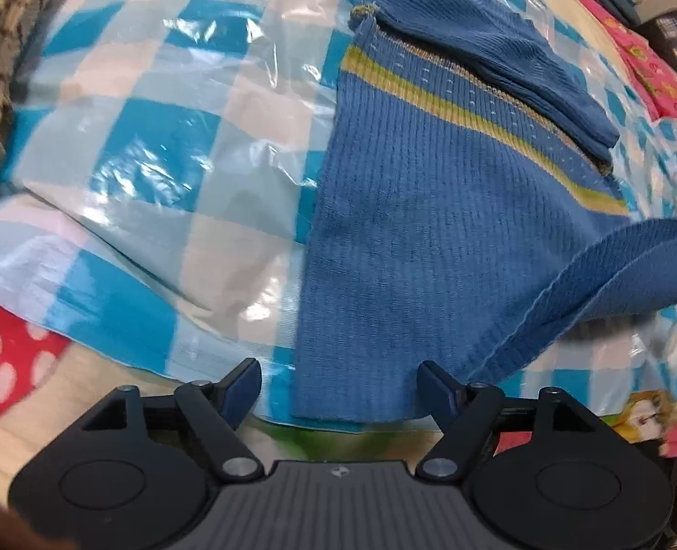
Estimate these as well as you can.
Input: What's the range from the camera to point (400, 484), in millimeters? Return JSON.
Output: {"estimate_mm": 55}
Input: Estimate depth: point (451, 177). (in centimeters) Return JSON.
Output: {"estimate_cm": 20.3}
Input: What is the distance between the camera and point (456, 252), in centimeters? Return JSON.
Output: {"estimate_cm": 18.4}
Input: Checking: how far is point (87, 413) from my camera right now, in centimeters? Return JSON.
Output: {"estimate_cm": 6.9}
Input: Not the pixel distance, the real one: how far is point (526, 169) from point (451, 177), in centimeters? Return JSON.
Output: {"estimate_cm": 8.1}
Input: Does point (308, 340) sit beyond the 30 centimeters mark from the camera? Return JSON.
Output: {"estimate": false}
